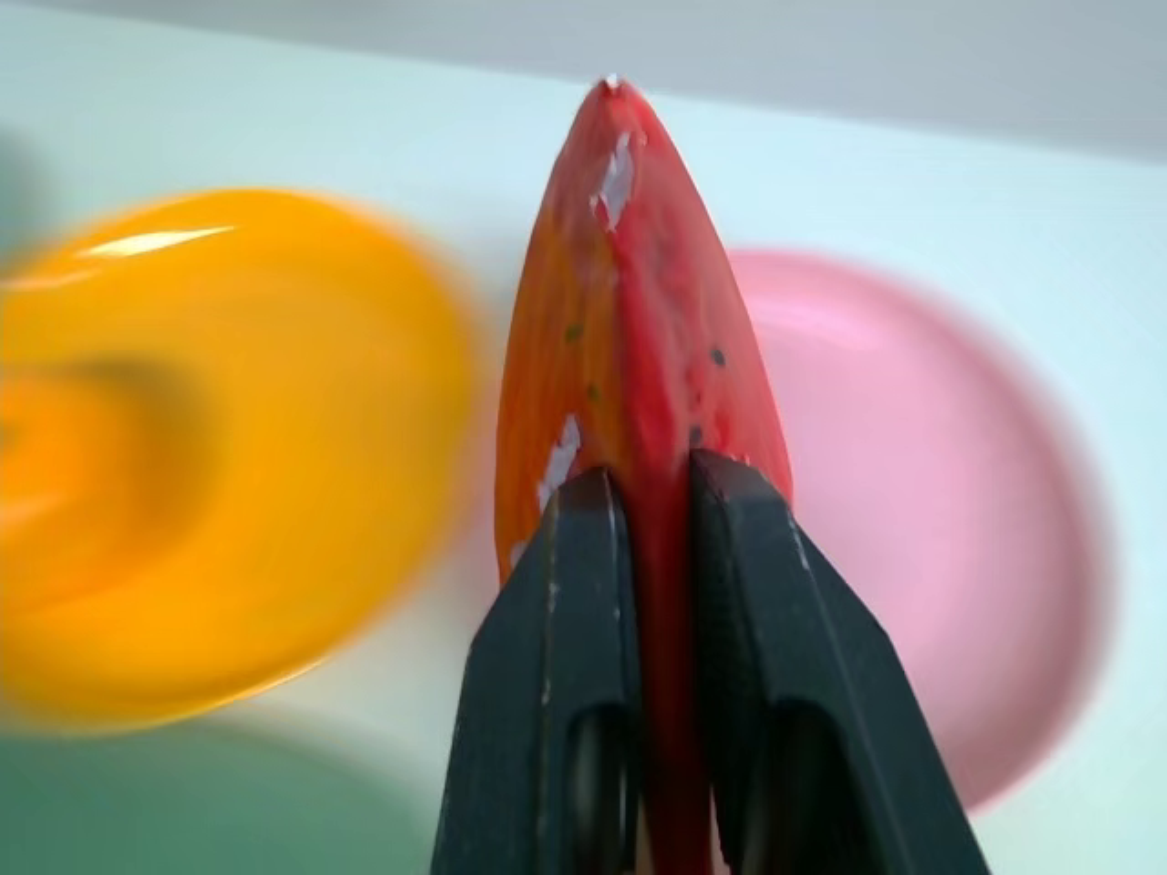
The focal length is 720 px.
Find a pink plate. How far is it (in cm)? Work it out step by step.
Pixel: (938, 493)
Endpoints: (804, 256), (1071, 715)
Size in the image = sqrt((1071 - 804)^2 + (715 - 256)^2) = 531 px
Physical size ≈ 17.4 cm
Distance from the camera = focal length * physical size / size in the image = 720 * 17.4 / 531 = 23.6 cm
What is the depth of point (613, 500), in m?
0.078
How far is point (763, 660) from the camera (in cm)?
6.1
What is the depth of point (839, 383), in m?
0.266
